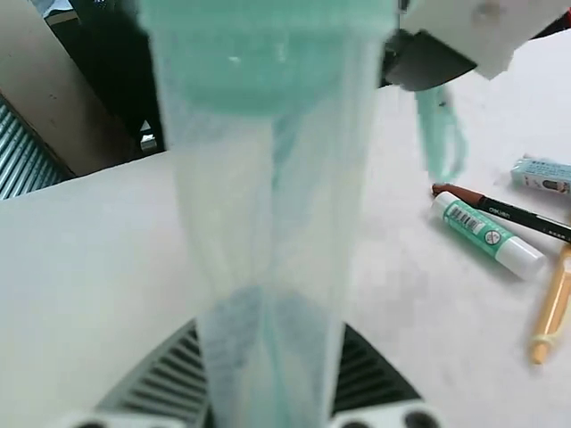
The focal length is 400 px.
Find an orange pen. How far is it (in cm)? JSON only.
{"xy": [553, 308], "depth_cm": 21.8}
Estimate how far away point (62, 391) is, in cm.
24.1
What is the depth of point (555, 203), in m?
0.28
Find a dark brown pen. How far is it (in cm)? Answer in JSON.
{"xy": [500, 209], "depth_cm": 26.8}
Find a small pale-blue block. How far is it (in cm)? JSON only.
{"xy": [539, 174], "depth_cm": 28.0}
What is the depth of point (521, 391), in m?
0.20
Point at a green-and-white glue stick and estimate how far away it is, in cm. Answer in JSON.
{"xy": [485, 234], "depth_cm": 25.2}
